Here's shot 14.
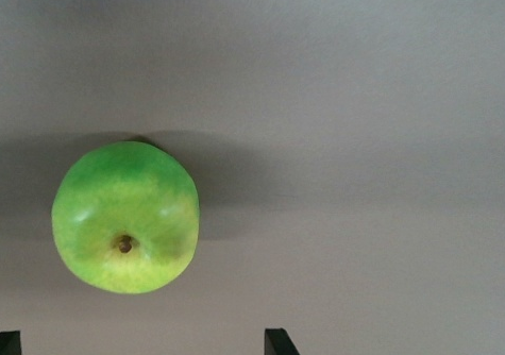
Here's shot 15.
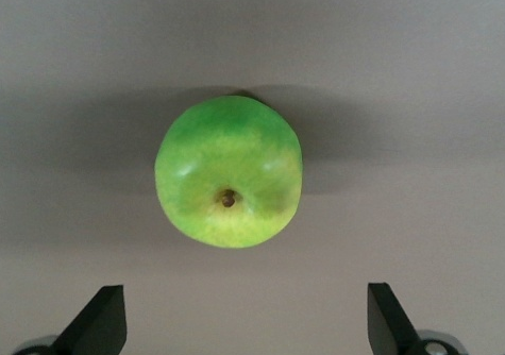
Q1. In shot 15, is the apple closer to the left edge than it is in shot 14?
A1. no

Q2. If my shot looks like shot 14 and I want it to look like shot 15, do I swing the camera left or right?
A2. left

